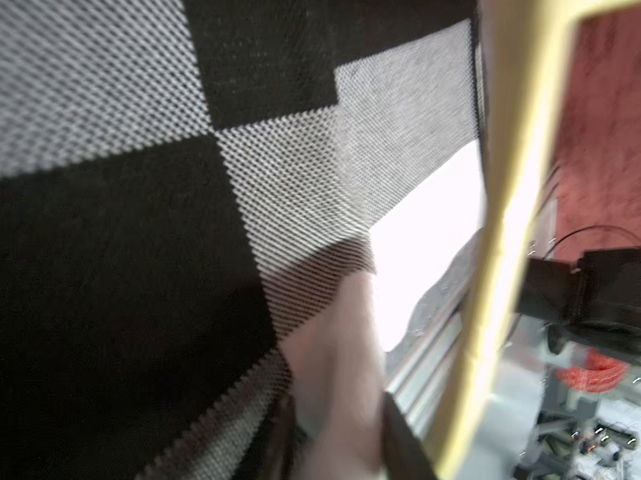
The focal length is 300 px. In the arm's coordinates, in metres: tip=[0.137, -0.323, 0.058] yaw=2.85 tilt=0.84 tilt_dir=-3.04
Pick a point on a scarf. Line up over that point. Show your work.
Scarf: at (97, 206)
Spot straight below the gripper: (333, 406)
Gap right in the picture ≈ -0.051 m
Gap up in the picture ≈ 0.062 m
Picture right, in the arm's axes = (cos(yaw), sin(yaw)) = (cos(2.85), sin(2.85)) = (-0.958, 0.287)
Picture up, in the arm's axes = (-sin(yaw), cos(yaw)) = (-0.287, -0.958)
Move = gap right × picture right + gap up × picture up = -0.051 × (-0.958, 0.287) + 0.062 × (-0.287, -0.958) = (0.031, -0.074) m
Goal = tip + move = (0.137, -0.323) + (0.031, -0.074) = (0.168, -0.397) m
Length of the move = √(0.031² + (-0.074)²) = 0.080 m
Lined up already (within 0.02 m)? 0.080 ≥ 0.02, so no
